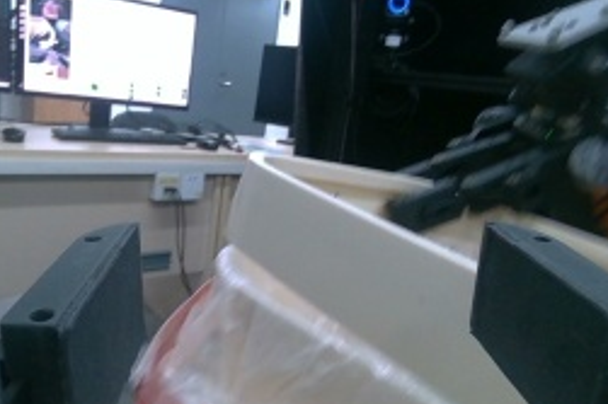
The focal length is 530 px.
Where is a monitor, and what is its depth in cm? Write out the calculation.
Pixel: (105, 44)
Endpoints: (18, 44), (189, 78)
Size in pixels = sqrt((189 - 18)^2 + (78 - 44)^2) = 174 px
Physical size ≈ 57.9 cm
Depth = focal length * physical size / size in pixels = 530 * 57.9 / 174 = 176.4 cm
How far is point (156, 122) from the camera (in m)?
2.054
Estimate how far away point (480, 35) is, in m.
1.349
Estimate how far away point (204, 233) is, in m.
1.765
